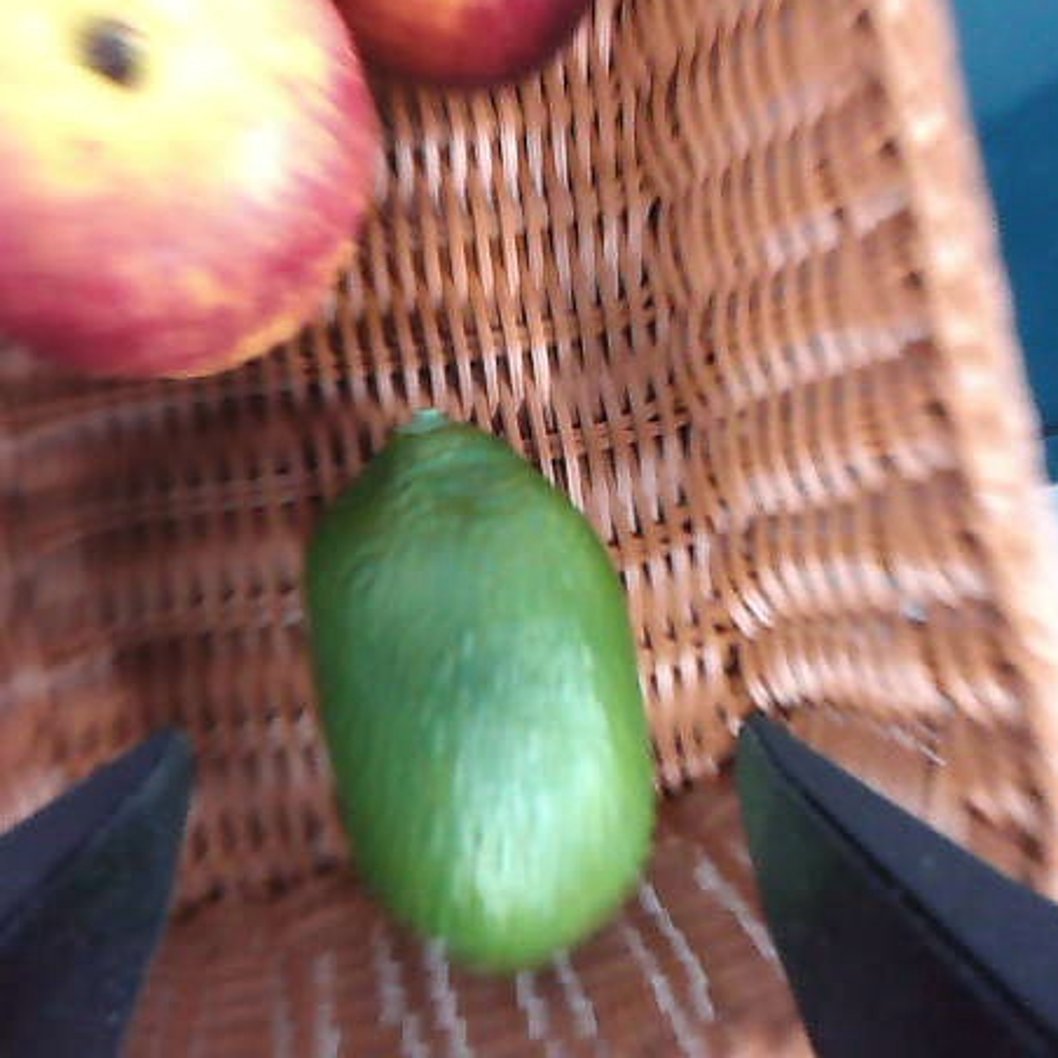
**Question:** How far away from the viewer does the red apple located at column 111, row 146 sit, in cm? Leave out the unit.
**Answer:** 13.8

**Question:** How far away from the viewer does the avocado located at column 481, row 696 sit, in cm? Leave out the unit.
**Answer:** 15.2

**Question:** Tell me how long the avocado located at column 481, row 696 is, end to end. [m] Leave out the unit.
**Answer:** 0.087

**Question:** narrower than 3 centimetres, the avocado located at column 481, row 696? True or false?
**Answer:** False

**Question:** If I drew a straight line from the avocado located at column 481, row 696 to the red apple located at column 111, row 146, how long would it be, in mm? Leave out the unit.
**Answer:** 89

